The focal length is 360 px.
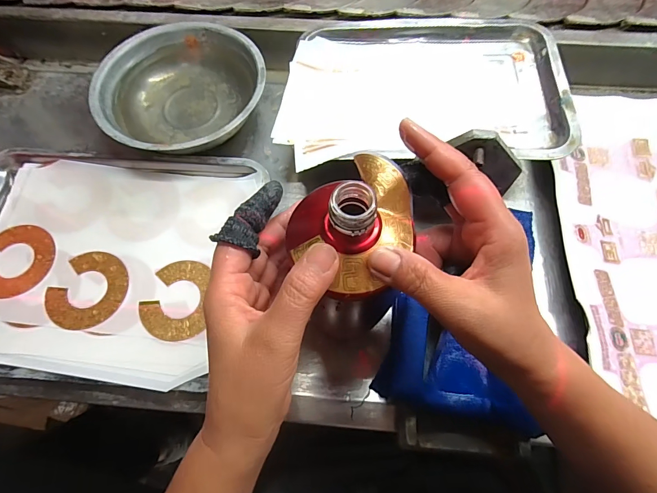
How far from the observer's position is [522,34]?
445mm

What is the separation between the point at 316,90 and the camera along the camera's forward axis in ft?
1.379

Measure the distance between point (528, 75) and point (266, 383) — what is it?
1.485 feet

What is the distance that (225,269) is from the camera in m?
0.213

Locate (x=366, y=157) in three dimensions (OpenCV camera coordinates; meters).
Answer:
(0.023, -0.054, 0.219)

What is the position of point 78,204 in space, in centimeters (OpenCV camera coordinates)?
(-29.1, -4.9, 41.5)

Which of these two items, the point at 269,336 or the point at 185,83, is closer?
the point at 269,336

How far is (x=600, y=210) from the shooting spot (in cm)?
39.5

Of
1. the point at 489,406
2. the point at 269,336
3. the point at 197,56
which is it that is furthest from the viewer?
the point at 197,56

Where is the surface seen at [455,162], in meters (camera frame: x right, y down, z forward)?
(0.069, -0.045, 0.194)

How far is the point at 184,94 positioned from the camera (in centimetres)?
47.5

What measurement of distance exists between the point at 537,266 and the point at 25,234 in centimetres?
58.9

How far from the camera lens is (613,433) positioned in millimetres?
210

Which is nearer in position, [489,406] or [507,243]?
[507,243]

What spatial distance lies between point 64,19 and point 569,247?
711 millimetres

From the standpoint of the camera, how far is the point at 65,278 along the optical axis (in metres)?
0.385

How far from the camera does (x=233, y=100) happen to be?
0.470m

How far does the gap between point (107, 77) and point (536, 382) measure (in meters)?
0.535

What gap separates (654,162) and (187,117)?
0.573m

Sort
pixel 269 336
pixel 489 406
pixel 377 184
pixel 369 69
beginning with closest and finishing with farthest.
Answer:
pixel 269 336 → pixel 377 184 → pixel 489 406 → pixel 369 69

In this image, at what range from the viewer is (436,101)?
42.0 centimetres

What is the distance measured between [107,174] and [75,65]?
28.6 cm
